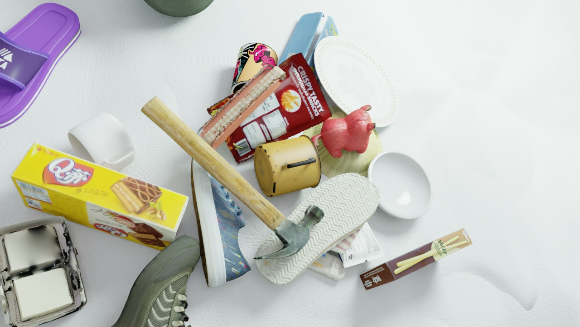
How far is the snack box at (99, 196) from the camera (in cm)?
62.8
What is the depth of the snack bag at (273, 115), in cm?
77.2
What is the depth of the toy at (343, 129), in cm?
79.1
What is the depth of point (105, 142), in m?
0.63
